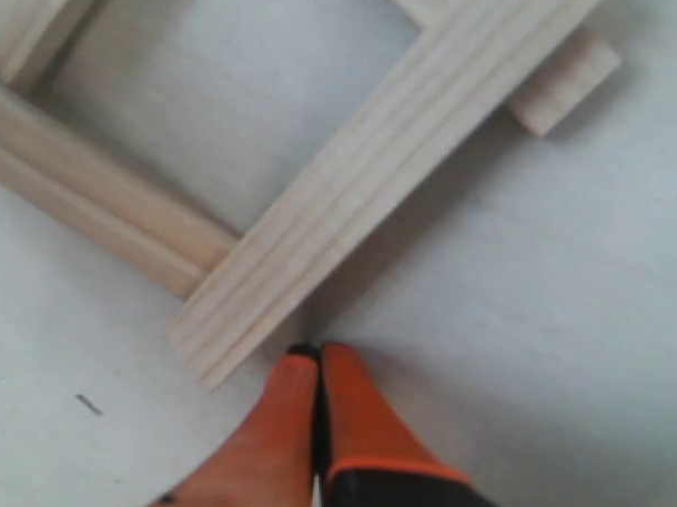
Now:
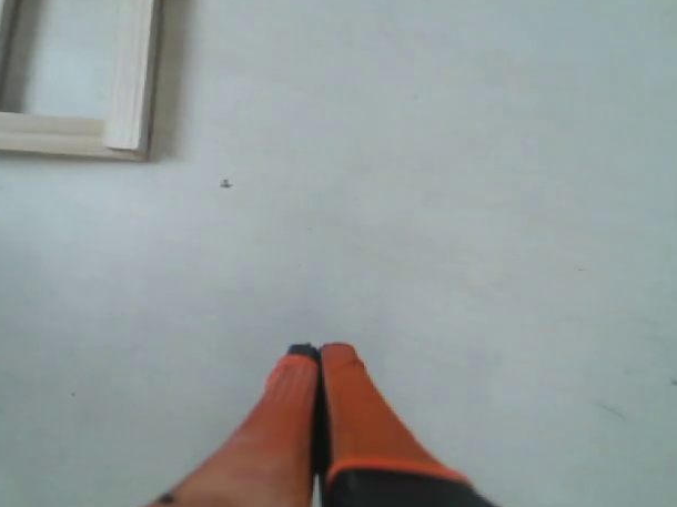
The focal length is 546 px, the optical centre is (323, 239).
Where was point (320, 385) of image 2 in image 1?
on the gripper
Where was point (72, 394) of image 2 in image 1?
out of view
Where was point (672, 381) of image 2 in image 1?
out of view
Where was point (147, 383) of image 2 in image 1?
out of view
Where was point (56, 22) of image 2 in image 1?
out of view
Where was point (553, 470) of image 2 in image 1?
out of view
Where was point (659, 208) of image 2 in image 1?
out of view
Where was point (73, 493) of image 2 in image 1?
out of view
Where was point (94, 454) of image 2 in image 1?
out of view
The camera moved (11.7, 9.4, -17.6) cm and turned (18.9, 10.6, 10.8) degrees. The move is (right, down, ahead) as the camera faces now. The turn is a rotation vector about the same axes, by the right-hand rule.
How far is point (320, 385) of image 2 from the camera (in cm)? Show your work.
Same point in image 1: it moves with the camera, so can't triangulate
Estimated depth ≈ 9.7 cm
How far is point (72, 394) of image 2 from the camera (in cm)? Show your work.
Same point in image 1: out of view, so can't triangulate
Estimated depth ≈ 27.8 cm
